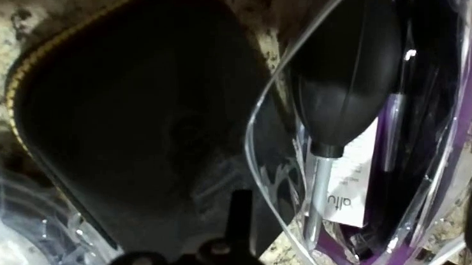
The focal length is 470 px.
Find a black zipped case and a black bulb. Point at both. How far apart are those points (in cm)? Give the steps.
Black zipped case: at (142, 107), depth: about 17.9 cm
Black bulb: at (350, 70), depth: about 21.7 cm
Difference across the image: about 8.8 cm
Depth difference = 21.7 - 17.9 = 3.8 cm
Straight-line distance = sqrt(difference across the image^2 + depth difference^2) = sqrt(8.8^2 + 3.8^2) = 9.6 cm
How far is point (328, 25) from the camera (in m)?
0.21
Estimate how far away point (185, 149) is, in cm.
19.1
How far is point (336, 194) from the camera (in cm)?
26.8
